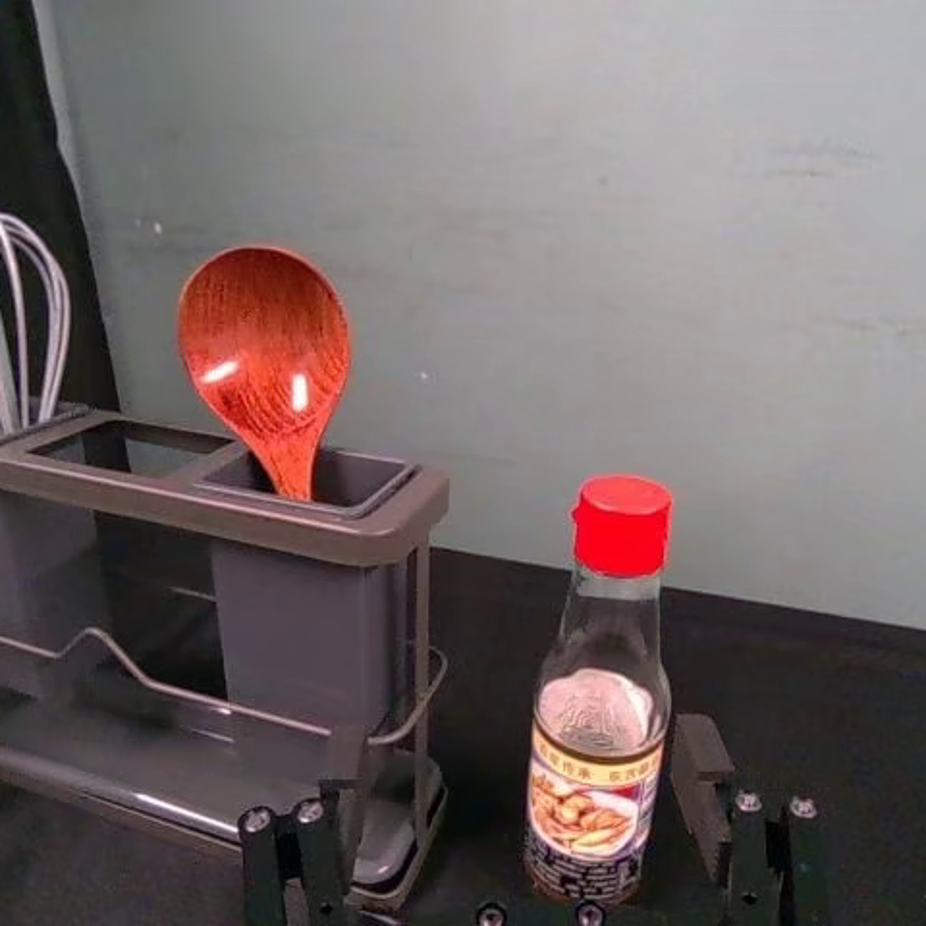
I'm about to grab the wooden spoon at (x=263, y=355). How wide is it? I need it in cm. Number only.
5.7
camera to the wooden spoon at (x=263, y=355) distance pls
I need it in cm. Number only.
27.9
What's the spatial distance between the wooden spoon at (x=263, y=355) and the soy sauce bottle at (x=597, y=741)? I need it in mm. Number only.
178
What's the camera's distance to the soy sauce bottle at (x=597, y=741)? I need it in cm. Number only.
24.4
